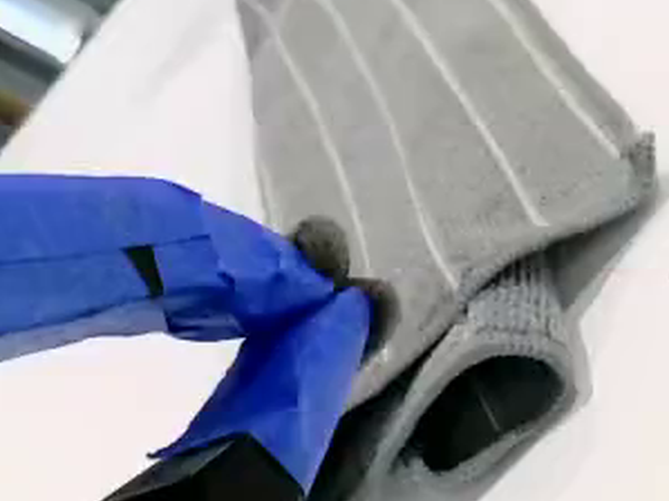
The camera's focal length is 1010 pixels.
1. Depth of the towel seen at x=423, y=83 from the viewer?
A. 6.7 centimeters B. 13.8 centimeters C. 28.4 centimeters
C. 28.4 centimeters
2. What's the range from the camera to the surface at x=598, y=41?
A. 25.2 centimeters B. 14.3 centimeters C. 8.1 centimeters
A. 25.2 centimeters
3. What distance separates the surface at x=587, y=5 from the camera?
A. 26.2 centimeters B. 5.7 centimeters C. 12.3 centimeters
A. 26.2 centimeters
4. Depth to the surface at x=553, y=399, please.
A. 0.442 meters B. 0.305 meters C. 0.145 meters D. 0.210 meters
D. 0.210 meters
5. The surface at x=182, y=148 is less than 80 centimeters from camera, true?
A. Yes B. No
A. Yes
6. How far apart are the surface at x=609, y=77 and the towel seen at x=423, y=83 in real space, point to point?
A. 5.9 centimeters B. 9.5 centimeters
A. 5.9 centimeters
